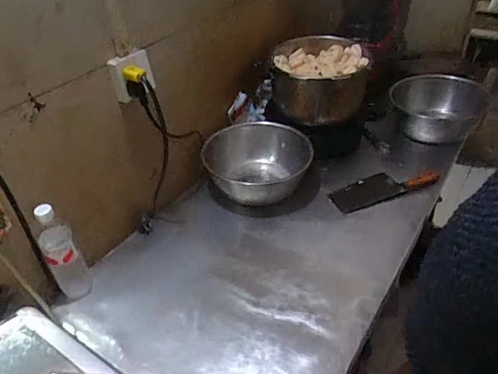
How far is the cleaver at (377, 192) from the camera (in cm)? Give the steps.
Endpoints: (335, 205), (436, 172)
Physical span ≈ 29.4 cm
Span in pixels = √((436 − 335)² + (205 − 172)²) = 106 px
Focal length ≈ 420 px
Depth = focal length × physical span / span in pixels = 420 × 29.4 / 106 = 116.5 cm
